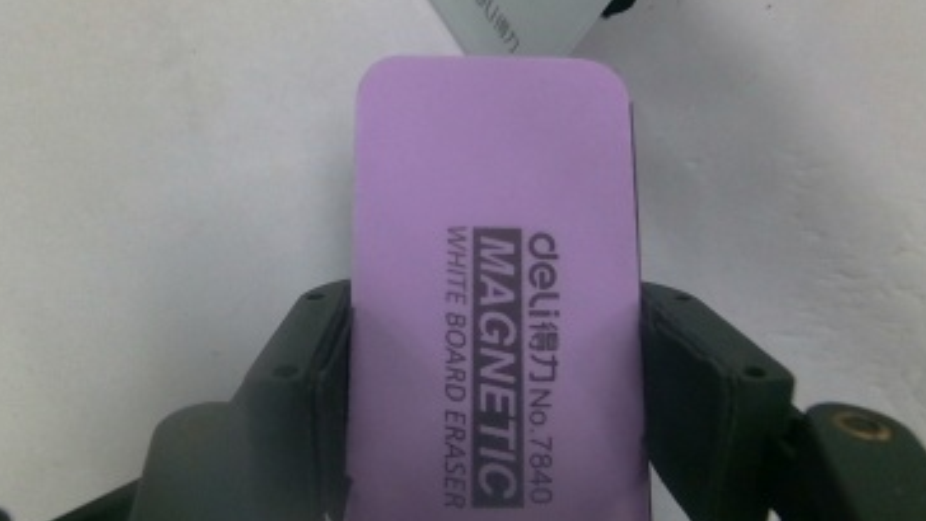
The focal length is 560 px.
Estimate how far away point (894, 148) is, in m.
0.141
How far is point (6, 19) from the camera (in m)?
0.137
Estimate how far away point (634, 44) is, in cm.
14.4
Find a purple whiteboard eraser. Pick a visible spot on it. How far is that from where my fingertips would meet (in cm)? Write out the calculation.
Where the fingertips would meet: pixel (485, 319), depth ≈ 11.2 cm
Purple whiteboard eraser: pixel (499, 466), depth ≈ 7.8 cm
Forward = object depth − fingertip depth = 7.8 − 11.2 = -3.4 cm
Right of the fingertips ≈ -0.1 cm
Down from the fingertips ≈ 1.9 cm
Total distance = √(forward² + right² + down²) = √((-3.4)² + (-0.1)² + 1.9²) = 3.9 cm
